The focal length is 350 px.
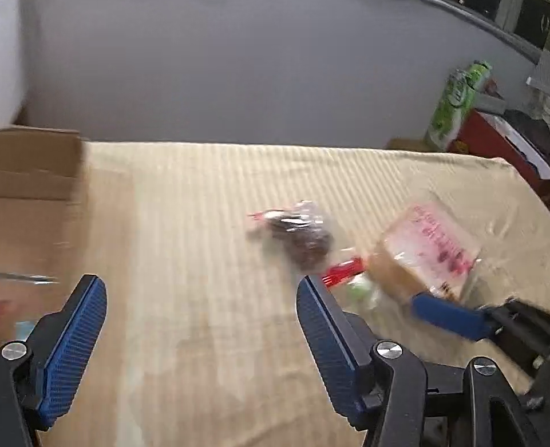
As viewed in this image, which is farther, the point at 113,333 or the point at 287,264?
the point at 287,264

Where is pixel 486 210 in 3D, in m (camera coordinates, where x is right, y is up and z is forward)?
(0.265, 0.008, 0.379)

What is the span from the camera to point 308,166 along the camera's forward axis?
1.144ft

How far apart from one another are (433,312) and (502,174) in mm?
374

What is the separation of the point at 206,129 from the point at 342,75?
355 mm

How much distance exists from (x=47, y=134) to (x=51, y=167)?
0.095 ft

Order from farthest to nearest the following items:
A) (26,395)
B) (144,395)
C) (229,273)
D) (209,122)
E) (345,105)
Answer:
(345,105), (209,122), (229,273), (144,395), (26,395)

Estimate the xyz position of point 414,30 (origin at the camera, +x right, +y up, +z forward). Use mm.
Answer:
(376, 462, 742)

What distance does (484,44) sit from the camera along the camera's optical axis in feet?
2.70

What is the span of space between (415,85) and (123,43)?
0.75 metres

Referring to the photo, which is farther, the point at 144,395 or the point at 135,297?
the point at 135,297

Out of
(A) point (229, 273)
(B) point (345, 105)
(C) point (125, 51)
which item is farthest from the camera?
(B) point (345, 105)

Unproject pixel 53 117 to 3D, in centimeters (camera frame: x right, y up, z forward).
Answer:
(-48.5, 23.2, 64.3)

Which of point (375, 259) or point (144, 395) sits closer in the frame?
point (144, 395)

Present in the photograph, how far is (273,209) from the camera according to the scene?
0.29 m

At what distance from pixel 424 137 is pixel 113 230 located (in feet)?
3.38

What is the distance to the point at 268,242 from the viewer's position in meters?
0.27

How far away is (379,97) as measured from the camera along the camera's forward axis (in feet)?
2.85

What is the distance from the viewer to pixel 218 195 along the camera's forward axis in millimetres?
290

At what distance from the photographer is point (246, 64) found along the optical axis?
703 mm

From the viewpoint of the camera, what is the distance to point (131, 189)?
0.27m

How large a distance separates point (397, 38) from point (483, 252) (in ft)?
2.11

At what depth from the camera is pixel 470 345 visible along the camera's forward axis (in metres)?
0.24
